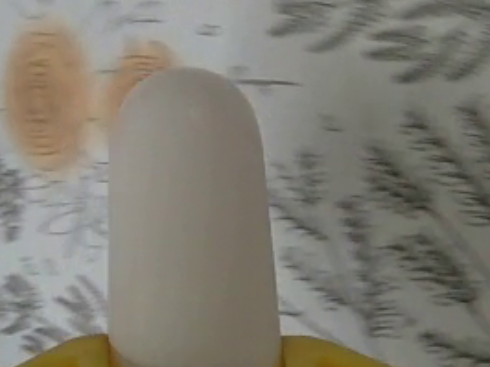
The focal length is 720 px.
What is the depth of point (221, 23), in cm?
15.6
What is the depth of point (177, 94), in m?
0.095
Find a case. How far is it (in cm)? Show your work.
Position in the image: (186, 272)
Endpoints: (109, 300), (275, 294)
Span in pixels = sqrt((275 - 109)^2 + (300 - 294)^2) = 166 px
Actual span ≈ 2.0 cm
Distance = focal length * actual span / span in pixels = 720 * 2.0 / 166 = 8.7 cm
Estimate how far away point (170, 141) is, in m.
0.092
